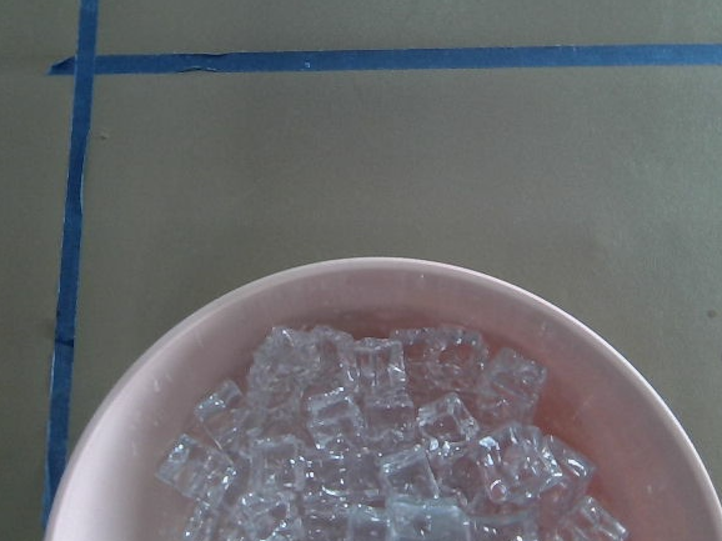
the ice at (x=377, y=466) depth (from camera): 22.3 centimetres
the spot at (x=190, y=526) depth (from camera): 22.9 centimetres
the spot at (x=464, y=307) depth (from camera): 20.4 centimetres
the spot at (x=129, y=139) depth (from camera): 28.9 centimetres
